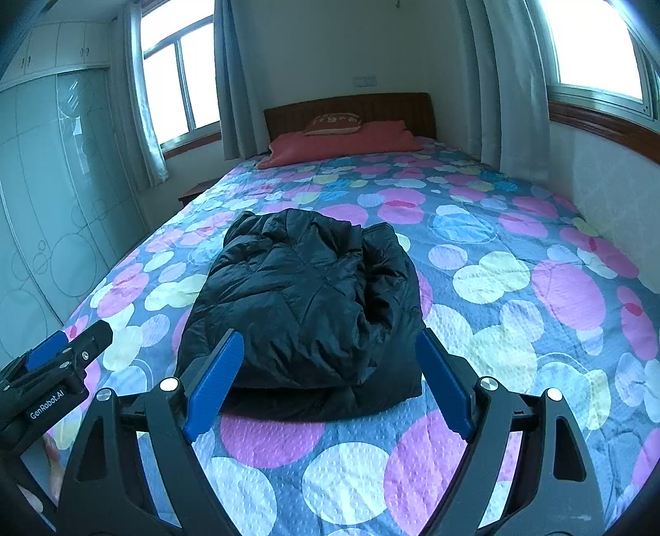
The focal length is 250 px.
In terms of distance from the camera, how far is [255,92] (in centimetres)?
144.2

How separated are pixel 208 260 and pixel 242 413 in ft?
1.299

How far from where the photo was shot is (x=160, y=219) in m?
2.147

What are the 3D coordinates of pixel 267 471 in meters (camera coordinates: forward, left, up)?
(0.188, 0.065, -0.200)

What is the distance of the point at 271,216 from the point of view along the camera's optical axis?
397 millimetres

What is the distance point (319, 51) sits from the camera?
135.9cm

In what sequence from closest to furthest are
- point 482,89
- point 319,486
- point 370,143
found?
point 319,486 < point 482,89 < point 370,143

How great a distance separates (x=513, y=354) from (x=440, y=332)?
10.9cm

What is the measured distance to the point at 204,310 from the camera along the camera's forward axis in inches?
10.54

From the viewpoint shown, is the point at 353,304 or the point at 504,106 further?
the point at 504,106

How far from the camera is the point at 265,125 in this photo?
1.593 m

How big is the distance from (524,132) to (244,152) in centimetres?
172.0

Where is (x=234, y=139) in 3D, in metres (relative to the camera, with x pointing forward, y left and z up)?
(1.621, 0.726, 0.964)

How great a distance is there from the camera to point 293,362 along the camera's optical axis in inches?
8.32

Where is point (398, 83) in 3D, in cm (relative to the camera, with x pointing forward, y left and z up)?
(147.4, -48.7, 137.4)

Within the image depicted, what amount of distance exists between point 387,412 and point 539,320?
25.7 cm

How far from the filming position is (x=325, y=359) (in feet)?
0.689

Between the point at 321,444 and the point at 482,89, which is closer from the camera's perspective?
the point at 321,444

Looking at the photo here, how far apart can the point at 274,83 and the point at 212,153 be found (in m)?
0.762

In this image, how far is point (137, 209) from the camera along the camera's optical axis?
206.0 cm

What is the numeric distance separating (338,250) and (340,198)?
1.423ft

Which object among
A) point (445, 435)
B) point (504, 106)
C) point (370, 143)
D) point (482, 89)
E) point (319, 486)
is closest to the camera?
point (319, 486)

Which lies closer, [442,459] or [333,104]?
[442,459]
